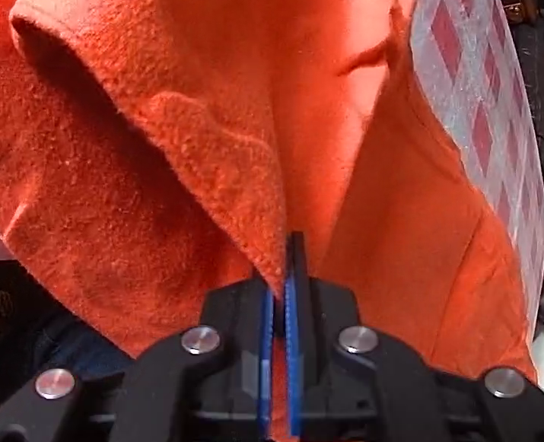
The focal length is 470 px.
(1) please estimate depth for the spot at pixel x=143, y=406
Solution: Around 6.7 cm
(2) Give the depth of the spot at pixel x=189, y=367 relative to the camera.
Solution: Around 7.6 cm
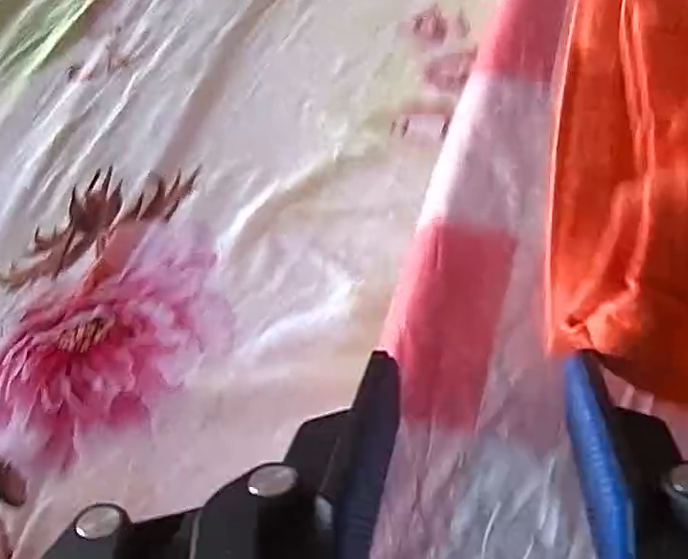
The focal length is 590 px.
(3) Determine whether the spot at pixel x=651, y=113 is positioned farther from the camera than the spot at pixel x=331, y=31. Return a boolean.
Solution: False
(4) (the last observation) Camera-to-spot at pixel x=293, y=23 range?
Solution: Around 37.7 cm
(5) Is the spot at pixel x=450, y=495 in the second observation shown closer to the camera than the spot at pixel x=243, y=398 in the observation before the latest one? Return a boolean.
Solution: False
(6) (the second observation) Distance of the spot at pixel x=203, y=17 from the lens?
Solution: Around 38.7 cm
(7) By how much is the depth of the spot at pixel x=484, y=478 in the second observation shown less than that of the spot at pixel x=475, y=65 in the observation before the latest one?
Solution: 28.4 cm
